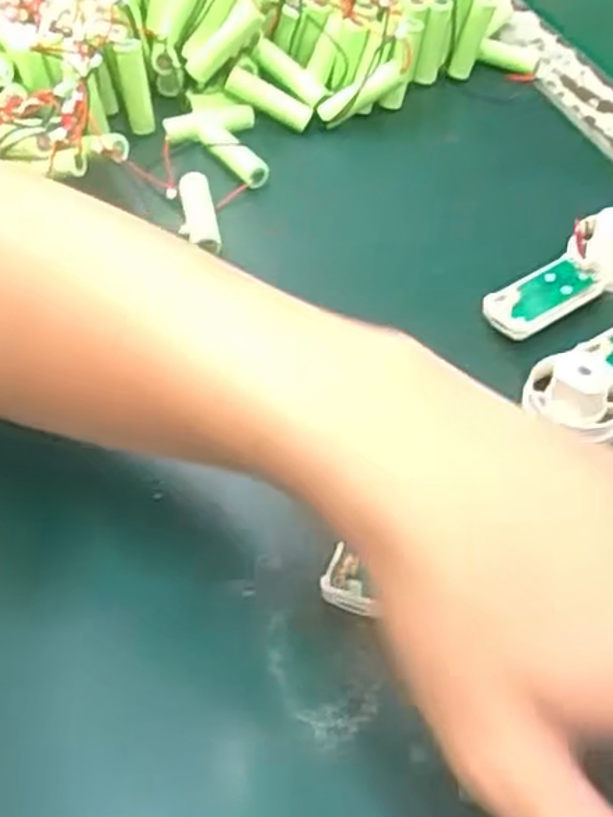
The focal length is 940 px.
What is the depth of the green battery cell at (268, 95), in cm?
51.6
